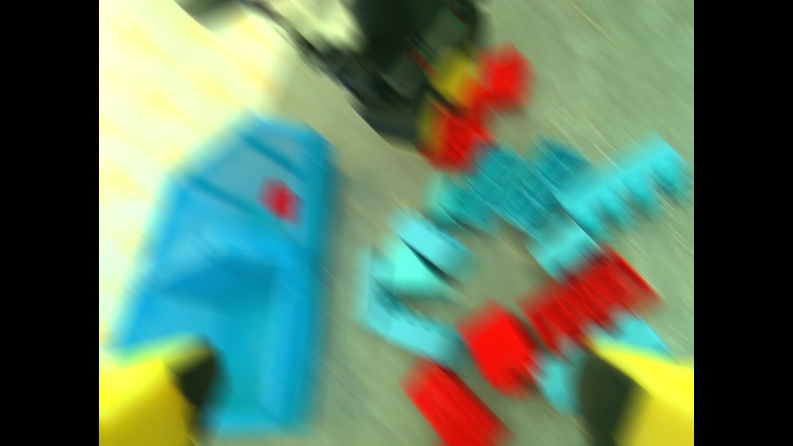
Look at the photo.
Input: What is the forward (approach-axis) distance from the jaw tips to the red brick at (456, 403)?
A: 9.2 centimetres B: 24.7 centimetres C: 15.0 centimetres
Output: A
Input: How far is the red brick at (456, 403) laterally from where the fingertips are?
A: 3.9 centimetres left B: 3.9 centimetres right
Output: B
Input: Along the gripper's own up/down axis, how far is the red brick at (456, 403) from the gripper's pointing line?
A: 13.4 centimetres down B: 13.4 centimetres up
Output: A
